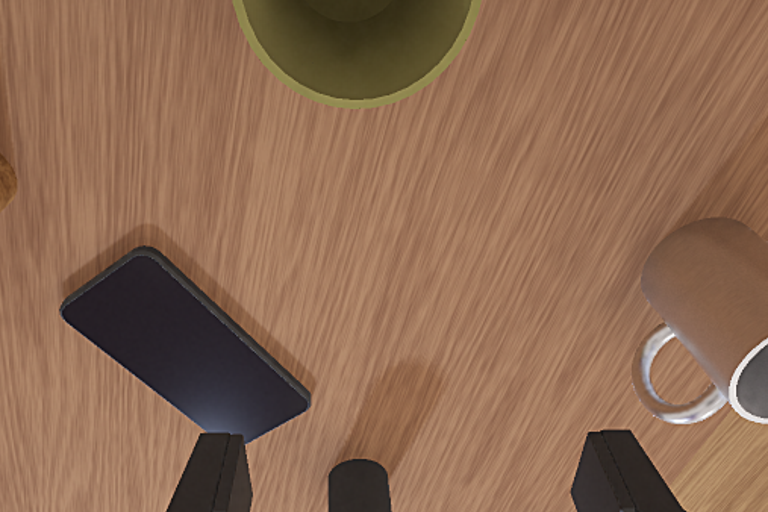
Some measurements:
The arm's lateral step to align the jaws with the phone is 4 inches to the left.
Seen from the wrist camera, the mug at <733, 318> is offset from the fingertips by 6 inches to the right.
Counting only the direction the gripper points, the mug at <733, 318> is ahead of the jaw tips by 5 inches.
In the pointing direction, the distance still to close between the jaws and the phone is 7 inches.
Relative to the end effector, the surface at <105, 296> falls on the left.
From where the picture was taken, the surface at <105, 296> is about 12 inches away.
